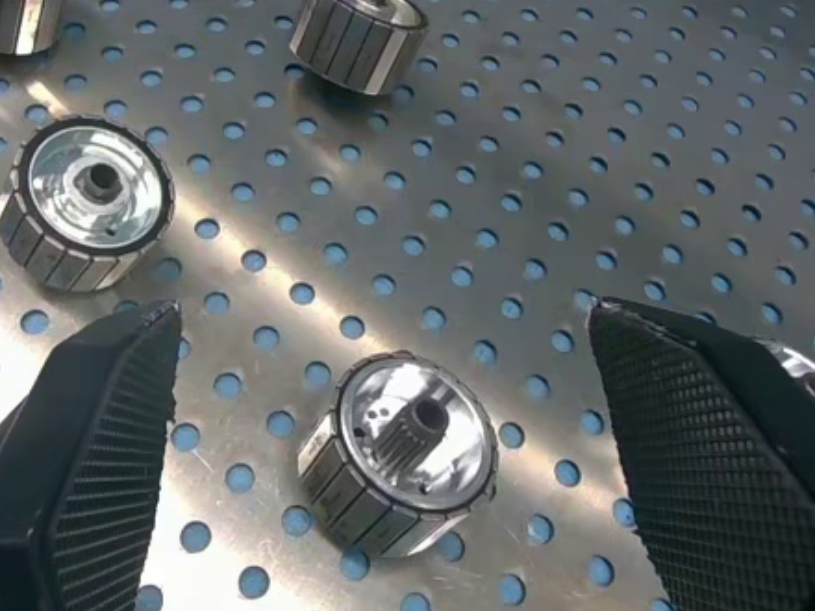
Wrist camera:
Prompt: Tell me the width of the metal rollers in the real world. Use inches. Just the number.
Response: 1.7

